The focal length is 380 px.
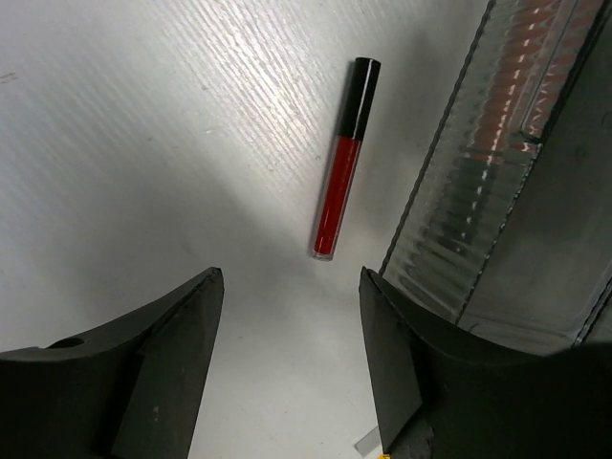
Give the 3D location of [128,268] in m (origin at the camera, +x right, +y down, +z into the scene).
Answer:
(-0.089, 0.016, 0.186)

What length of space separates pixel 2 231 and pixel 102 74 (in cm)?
8.4

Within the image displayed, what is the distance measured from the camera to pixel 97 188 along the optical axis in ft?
0.564

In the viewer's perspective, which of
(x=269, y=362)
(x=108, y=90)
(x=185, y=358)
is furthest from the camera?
(x=269, y=362)

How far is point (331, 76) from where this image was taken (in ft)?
0.607

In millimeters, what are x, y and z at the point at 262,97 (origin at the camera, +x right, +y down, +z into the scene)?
(-21, -66, 179)

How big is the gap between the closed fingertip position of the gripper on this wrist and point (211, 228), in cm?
6.3

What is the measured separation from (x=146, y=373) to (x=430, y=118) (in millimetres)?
188

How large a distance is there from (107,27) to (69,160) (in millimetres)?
59

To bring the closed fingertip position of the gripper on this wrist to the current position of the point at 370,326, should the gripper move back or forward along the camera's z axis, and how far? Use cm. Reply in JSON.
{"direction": "back", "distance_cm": 2.3}

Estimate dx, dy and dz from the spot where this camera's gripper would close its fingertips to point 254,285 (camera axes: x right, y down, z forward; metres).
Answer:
(-0.022, 0.011, 0.058)

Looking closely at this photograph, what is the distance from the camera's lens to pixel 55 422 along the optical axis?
0.056 meters

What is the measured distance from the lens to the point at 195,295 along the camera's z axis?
0.114 meters

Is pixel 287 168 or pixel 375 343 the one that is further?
pixel 287 168

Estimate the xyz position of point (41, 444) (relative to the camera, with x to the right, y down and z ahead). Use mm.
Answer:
(-38, 30, 54)

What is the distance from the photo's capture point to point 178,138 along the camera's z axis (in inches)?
6.88

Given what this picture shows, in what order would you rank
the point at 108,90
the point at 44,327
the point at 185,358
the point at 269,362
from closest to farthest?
the point at 185,358, the point at 108,90, the point at 44,327, the point at 269,362

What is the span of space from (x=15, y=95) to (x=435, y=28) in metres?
0.197

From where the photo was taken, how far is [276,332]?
22.1 cm

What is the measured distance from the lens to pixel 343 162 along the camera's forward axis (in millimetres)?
189

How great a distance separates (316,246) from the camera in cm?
20.3

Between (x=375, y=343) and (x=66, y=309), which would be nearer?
(x=375, y=343)

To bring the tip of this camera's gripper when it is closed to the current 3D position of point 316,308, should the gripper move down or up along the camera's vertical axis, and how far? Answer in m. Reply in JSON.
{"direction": "down", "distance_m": 0.027}

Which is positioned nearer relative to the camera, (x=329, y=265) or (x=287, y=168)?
(x=287, y=168)

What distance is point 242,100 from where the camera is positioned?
17.7 centimetres

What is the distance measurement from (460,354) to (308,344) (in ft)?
0.552

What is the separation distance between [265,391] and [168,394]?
14.9cm
